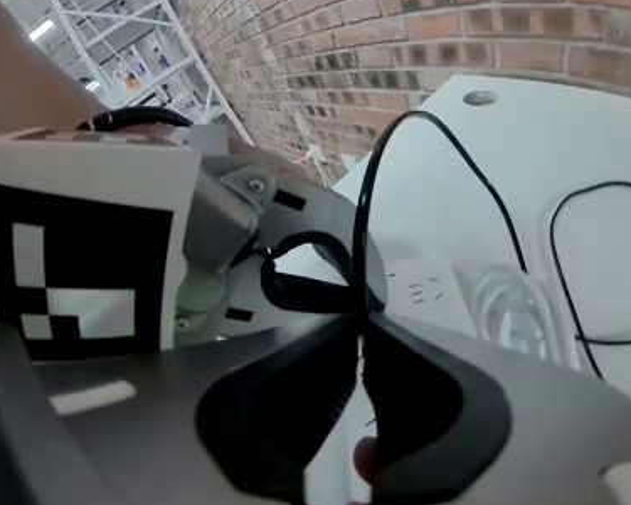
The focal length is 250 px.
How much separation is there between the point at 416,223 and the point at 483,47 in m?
0.373

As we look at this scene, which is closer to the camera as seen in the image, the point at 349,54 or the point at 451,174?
the point at 451,174

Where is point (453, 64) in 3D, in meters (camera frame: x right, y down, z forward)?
(0.262, -0.359, 0.356)

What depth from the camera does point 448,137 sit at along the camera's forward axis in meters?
0.275

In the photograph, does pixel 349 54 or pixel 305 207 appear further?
pixel 349 54

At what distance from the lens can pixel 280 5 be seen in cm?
54.6

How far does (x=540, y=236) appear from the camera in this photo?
0.560 ft

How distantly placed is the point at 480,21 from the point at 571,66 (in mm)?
174

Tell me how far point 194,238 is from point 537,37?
50.2 centimetres

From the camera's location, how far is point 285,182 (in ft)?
0.374

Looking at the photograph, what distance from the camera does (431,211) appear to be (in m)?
0.241

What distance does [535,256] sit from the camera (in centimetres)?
16.6

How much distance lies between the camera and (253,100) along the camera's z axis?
1251 mm

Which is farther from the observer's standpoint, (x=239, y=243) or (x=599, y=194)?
(x=599, y=194)

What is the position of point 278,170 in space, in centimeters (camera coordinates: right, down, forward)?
(-1.7, -3.6, 11.0)

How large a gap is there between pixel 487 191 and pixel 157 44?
2.565 meters

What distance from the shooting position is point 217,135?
112mm
